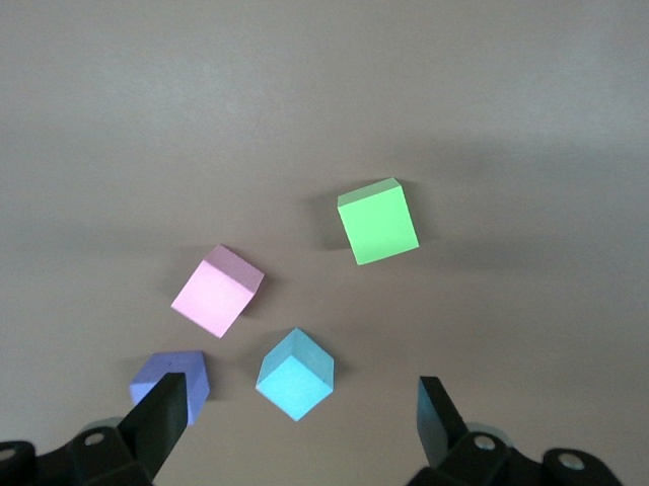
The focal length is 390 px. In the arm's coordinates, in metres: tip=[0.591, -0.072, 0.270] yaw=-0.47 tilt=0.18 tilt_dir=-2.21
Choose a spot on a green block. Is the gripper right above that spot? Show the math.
Green block: pixel (375, 215)
Where the gripper would land: (325, 238)
Offset right in the picture ≈ 0.049 m
Offset up in the picture ≈ 0.037 m
Picture right, in the arm's axes = (cos(yaw), sin(yaw)) = (cos(-0.47), sin(-0.47)) = (0.892, -0.453)
Picture up, in the arm's axes = (-sin(yaw), cos(yaw)) = (0.453, 0.892)
Move = offset right × picture right + offset up × picture up = 0.049 × (0.892, -0.453) + 0.037 × (0.453, 0.892) = (0.060, 0.011) m
New position = tip + move = (0.591, -0.072) + (0.060, 0.011) = (0.651, -0.061) m
Length of the move = √(0.060² + 0.011²) = 0.061 m
Lined up (within 0.02 m)? 0.061 ≥ 0.02, so no
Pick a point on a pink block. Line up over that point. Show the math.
Pink block: pixel (224, 282)
Where the gripper would land: (325, 238)
Offset right in the picture ≈ -0.097 m
Offset up in the picture ≈ -0.030 m
Picture right, in the arm's axes = (cos(yaw), sin(yaw)) = (cos(-0.47), sin(-0.47)) = (0.892, -0.453)
Picture up, in the arm's axes = (-sin(yaw), cos(yaw)) = (0.453, 0.892)
Move = offset right × picture right + offset up × picture up = -0.097 × (0.892, -0.453) + (-0.030) × (0.453, 0.892) = (-0.100, 0.017) m
New position = tip + move = (0.591, -0.072) + (-0.100, 0.017) = (0.491, -0.055) m
Length of the move = √((-0.100)² + 0.017²) = 0.101 m
Lined up to begin with (within 0.02 m)? 0.101 ≥ 0.02, so no
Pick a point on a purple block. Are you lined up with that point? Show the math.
Purple block: pixel (184, 361)
Where the gripper would land: (325, 238)
Offset right in the picture ≈ -0.168 m
Offset up in the picture ≈ -0.144 m
Picture right, in the arm's axes = (cos(yaw), sin(yaw)) = (cos(-0.47), sin(-0.47)) = (0.892, -0.453)
Picture up, in the arm's axes = (-sin(yaw), cos(yaw)) = (0.453, 0.892)
Move = offset right × picture right + offset up × picture up = -0.168 × (0.892, -0.453) + (-0.144) × (0.453, 0.892) = (-0.215, -0.052) m
New position = tip + move = (0.591, -0.072) + (-0.215, -0.052) = (0.376, -0.124) m
Length of the move = √((-0.215)² + (-0.052)²) = 0.221 m
Lined up (within 0.02 m)? 0.221 ≥ 0.02, so no
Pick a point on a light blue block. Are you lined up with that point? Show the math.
Light blue block: pixel (296, 374)
Where the gripper would land: (325, 238)
Offset right in the picture ≈ -0.031 m
Offset up in the picture ≈ -0.133 m
Picture right, in the arm's axes = (cos(yaw), sin(yaw)) = (cos(-0.47), sin(-0.47)) = (0.892, -0.453)
Picture up, in the arm's axes = (-sin(yaw), cos(yaw)) = (0.453, 0.892)
Move = offset right × picture right + offset up × picture up = -0.031 × (0.892, -0.453) + (-0.133) × (0.453, 0.892) = (-0.088, -0.105) m
New position = tip + move = (0.591, -0.072) + (-0.088, -0.105) = (0.503, -0.177) m
Length of the move = √((-0.088)² + (-0.105)²) = 0.137 m
Lined up (within 0.02 m)? 0.137 ≥ 0.02, so no
